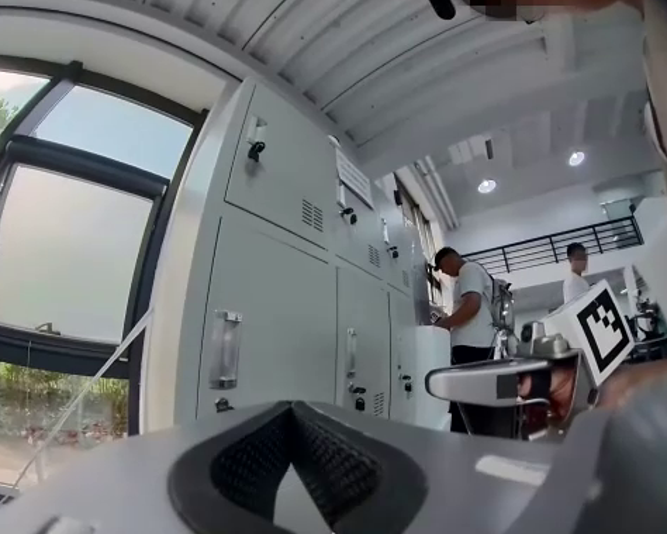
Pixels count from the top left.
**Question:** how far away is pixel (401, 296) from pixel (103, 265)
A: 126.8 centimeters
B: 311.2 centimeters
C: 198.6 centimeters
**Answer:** A: 126.8 centimeters

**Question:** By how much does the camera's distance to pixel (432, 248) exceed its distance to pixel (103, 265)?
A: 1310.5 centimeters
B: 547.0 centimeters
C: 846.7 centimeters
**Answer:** B: 547.0 centimeters

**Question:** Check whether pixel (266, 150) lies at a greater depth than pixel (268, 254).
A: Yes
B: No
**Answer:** A: Yes

